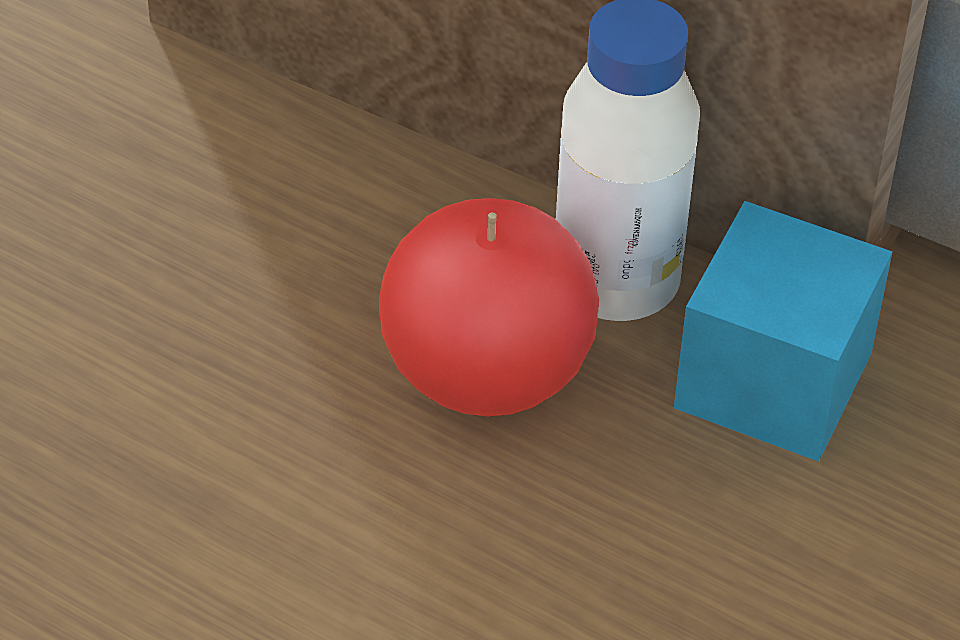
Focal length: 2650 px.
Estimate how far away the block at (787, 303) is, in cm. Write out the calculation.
True span ~ 7.0 cm
Edges: (740, 432), (816, 226)
Span in pixels = sqrt((816 - 740)**2 + (432 - 226)**2) = 220 px
Depth = focal length * true span / span in pixels = 2650 * 7.0 / 220 = 84.3 cm
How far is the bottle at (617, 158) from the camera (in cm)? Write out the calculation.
True span ~ 4.2 cm
Edges: (560, 153), (693, 165)
Span in pixels = sqrt((693 - 560)**2 + (165 - 153)**2) = 134 px
Depth = focal length * true span / span in pixels = 2650 * 4.2 / 134 = 83.1 cm
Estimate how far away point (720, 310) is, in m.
0.810
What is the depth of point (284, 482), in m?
0.826
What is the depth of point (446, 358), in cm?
80.6
